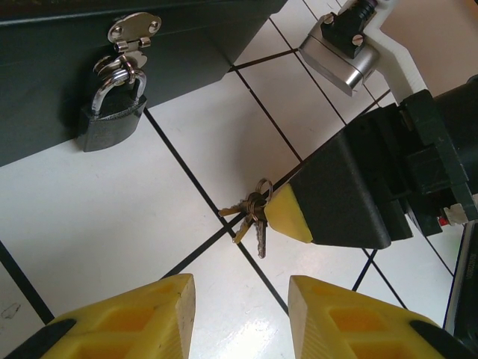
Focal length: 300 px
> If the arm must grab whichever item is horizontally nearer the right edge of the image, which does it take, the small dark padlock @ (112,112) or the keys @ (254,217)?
the keys
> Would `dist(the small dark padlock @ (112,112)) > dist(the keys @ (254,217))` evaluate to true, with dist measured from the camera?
no
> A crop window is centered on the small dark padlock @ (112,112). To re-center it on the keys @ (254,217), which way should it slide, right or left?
right
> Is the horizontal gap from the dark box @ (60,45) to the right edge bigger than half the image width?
yes
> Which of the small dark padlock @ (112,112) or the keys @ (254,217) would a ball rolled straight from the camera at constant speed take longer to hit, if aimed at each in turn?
the keys
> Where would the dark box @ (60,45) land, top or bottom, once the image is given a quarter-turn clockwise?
top
